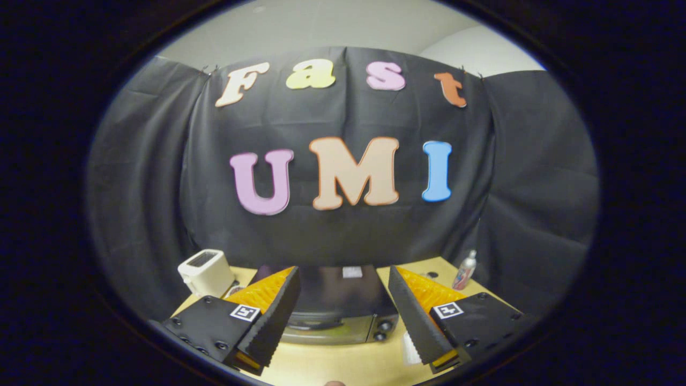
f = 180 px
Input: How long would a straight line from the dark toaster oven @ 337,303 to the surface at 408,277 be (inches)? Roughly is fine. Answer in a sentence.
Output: The distance is about 11 inches.
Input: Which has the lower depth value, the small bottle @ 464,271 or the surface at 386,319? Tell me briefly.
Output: Should be the surface at 386,319.
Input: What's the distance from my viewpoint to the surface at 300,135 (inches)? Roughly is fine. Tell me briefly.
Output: 25 inches or so.
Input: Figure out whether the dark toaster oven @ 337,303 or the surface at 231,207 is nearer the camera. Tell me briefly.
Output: The dark toaster oven @ 337,303, I think.
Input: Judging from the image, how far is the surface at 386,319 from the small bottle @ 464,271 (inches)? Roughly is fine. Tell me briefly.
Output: About 15 inches apart.
